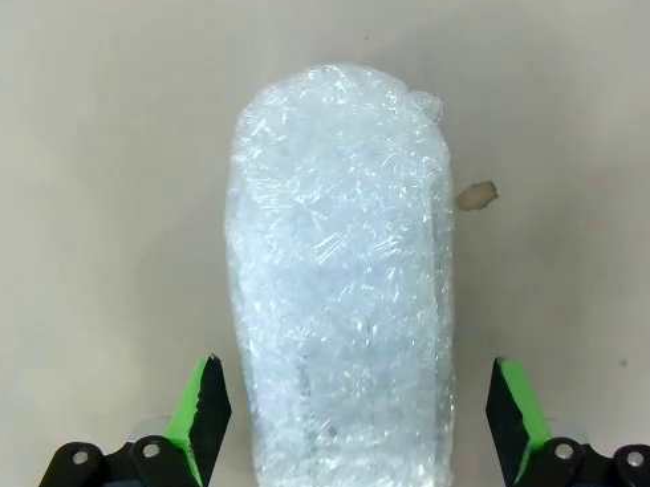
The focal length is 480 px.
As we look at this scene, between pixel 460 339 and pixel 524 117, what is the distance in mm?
89

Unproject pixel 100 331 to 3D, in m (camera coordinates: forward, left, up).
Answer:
(0.214, 0.109, -0.043)

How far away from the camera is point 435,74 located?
167mm

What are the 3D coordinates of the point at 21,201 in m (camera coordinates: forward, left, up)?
(0.210, 0.153, 0.020)

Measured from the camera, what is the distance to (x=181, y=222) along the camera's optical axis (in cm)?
19.5

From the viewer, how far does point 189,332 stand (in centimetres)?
20.4

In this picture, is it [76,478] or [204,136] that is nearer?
[76,478]

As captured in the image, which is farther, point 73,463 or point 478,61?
point 478,61

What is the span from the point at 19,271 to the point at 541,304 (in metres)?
0.25

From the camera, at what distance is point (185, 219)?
0.20m

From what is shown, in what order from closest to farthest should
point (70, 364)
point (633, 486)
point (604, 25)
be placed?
point (633, 486) < point (604, 25) < point (70, 364)

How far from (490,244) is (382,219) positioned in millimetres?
89

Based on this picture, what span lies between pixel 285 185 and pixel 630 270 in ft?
0.48

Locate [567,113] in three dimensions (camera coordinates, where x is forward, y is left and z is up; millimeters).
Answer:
(161, -91, 48)

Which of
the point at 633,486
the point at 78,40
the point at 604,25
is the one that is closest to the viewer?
the point at 633,486

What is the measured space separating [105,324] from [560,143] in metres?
0.21

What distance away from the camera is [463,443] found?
192mm

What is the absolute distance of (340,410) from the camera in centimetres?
11.3

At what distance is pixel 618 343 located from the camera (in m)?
0.17

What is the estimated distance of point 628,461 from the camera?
0.264 ft

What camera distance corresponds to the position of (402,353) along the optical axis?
0.11 meters

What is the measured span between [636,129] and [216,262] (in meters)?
0.18

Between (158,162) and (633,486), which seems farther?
(158,162)
